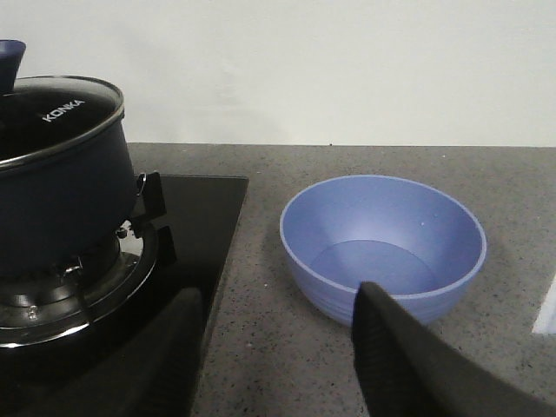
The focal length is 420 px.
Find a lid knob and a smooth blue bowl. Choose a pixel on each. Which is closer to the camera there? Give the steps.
Lid knob: at (12, 49), depth ≈ 28.4 cm
Smooth blue bowl: at (393, 232), depth ≈ 39.1 cm
Compare the depths: 28.4 < 39.1
Closer: lid knob
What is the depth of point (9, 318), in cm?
33.3
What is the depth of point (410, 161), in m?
0.559
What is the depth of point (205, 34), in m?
0.533
